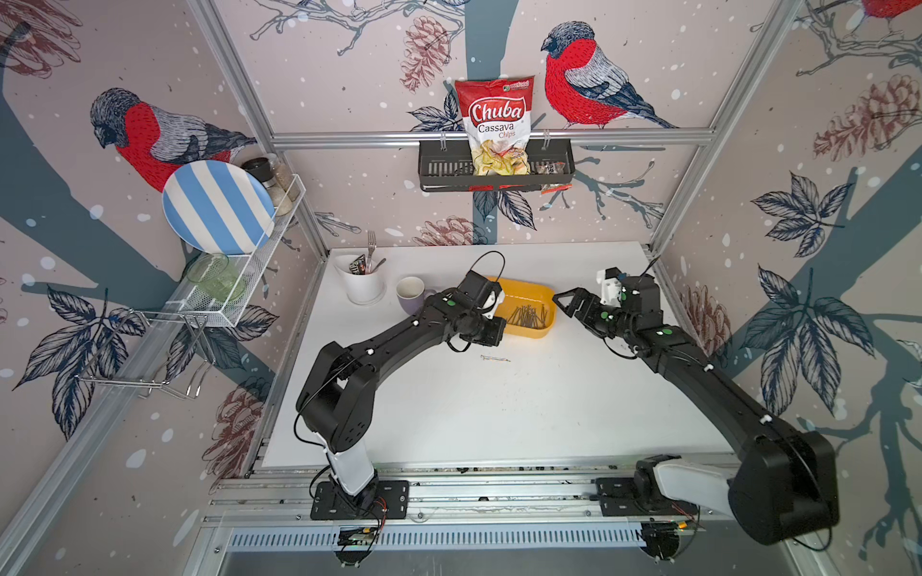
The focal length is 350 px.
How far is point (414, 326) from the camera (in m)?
0.570
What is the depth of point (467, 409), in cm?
87.7
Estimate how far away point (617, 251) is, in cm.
123.0
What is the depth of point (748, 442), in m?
0.433
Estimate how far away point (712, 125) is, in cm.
93.5
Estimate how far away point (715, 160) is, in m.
0.975
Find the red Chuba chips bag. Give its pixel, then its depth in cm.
(501, 146), 86.9 cm
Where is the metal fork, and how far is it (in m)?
(370, 235), 1.073 m
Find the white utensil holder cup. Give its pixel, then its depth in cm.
(362, 287), 101.9 cm
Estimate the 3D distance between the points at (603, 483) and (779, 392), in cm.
45.0
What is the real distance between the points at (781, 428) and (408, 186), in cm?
101.4
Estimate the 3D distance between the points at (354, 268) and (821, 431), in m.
1.166
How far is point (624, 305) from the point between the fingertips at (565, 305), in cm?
18.4
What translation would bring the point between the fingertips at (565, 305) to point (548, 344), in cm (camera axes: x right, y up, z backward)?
-0.5, -12.5, -16.3
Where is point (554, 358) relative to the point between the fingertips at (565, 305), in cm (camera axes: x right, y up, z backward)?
0.6, -15.9, -13.3
